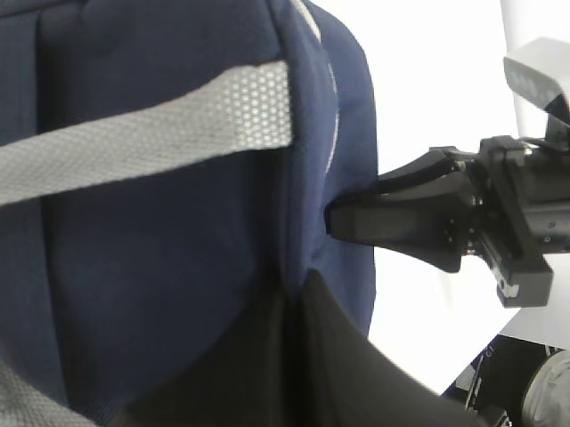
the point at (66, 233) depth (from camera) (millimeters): 115
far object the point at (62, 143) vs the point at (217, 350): point at (62, 143)
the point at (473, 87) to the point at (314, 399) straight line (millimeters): 677
